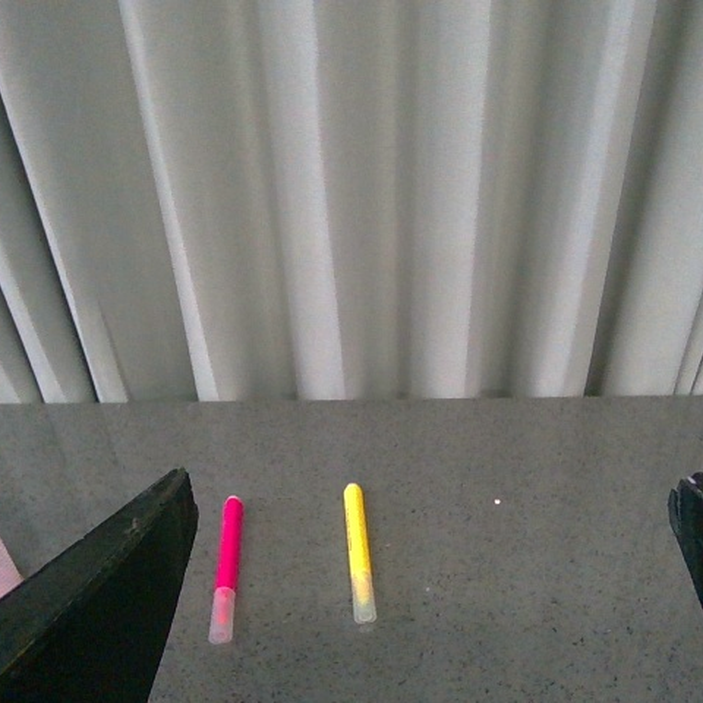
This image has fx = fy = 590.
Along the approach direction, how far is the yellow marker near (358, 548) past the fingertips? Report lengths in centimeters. 24.3 centimeters.
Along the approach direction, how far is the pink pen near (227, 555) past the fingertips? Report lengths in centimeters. 23.4 centimeters.
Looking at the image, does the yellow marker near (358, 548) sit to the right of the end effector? No.
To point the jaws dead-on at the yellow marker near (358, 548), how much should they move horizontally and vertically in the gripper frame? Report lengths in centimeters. Left by 2.4 centimeters; down by 28.6 centimeters.
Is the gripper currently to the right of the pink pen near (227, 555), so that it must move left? Yes.
